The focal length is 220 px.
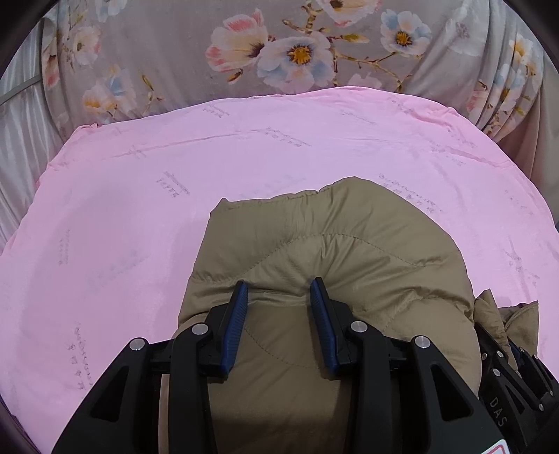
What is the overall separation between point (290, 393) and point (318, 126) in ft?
1.45

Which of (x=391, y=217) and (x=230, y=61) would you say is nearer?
(x=391, y=217)

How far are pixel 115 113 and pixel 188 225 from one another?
2.314 feet

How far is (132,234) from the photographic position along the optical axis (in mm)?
237

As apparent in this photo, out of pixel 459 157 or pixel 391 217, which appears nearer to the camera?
pixel 391 217

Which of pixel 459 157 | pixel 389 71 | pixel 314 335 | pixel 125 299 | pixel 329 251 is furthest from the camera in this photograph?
pixel 389 71

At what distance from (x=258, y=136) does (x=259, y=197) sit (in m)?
0.18

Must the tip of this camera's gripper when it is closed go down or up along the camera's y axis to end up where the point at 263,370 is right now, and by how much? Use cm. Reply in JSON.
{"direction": "down", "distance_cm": 2.9}

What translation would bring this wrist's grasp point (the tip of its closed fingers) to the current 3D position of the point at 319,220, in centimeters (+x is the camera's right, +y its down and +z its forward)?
(2.4, -4.3, 0.1)

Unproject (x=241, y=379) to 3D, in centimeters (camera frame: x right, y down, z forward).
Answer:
(-1.8, 6.8, 8.4)

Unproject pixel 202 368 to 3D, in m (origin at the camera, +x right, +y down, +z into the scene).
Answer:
(-0.027, 0.046, 0.061)

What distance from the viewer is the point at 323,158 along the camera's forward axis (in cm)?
32.5

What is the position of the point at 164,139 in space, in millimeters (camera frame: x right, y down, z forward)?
(-275, -225, 422)

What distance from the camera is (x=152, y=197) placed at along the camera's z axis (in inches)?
11.34

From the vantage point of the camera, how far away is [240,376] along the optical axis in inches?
3.35

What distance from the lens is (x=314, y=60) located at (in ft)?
1.49

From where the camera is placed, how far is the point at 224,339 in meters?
0.07

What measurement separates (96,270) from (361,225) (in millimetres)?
294

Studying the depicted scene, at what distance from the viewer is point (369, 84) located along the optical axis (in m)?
0.49

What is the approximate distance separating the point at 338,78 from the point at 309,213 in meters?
0.60

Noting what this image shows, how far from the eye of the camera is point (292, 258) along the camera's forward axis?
0.399 ft

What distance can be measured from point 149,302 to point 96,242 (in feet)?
0.53

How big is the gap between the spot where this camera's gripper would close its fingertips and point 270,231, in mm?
37

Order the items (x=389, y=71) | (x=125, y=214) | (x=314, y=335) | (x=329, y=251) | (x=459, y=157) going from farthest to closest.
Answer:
(x=389, y=71)
(x=459, y=157)
(x=125, y=214)
(x=329, y=251)
(x=314, y=335)

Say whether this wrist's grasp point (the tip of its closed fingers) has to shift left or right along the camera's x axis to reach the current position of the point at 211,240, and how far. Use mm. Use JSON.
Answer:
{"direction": "left", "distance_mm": 44}

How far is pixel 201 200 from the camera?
0.893 ft
